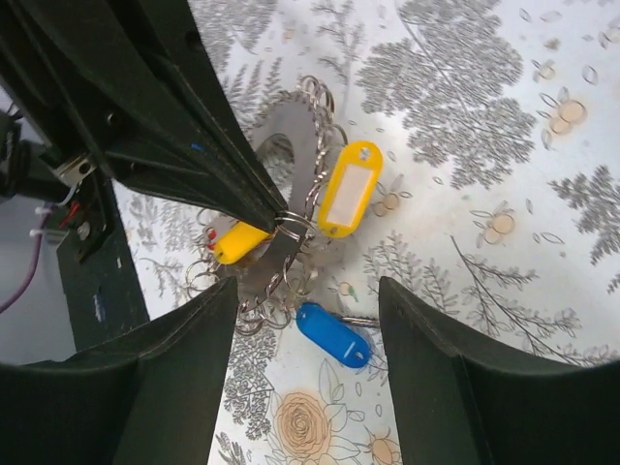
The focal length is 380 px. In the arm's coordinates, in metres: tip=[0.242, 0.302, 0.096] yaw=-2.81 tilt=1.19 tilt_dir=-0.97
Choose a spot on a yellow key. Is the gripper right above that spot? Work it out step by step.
Yellow key: pixel (356, 173)
Where the gripper would land: (387, 298)
Error right in the picture ≈ 0.012 m, ignoring height (the point only appears left of the landing spot because of the viewpoint)
Error up in the picture ≈ 0.052 m
Picture right, in the arm's axes = (cos(yaw), sin(yaw)) = (cos(-2.81), sin(-2.81)) = (-0.946, -0.326)
Picture up, in the arm's axes = (-sin(yaw), cos(yaw)) = (0.326, -0.946)
Move = error right · picture right + error up · picture up = 0.012 · (-0.946, -0.326) + 0.052 · (0.326, -0.946) = (0.006, -0.053) m
Target = tip + move = (0.242, 0.302) + (0.006, -0.053) = (0.248, 0.249) m
Length of the move = √(0.006² + (-0.053)²) = 0.053 m
Lined up (within 0.02 m)? 0.053 ≥ 0.02, so no
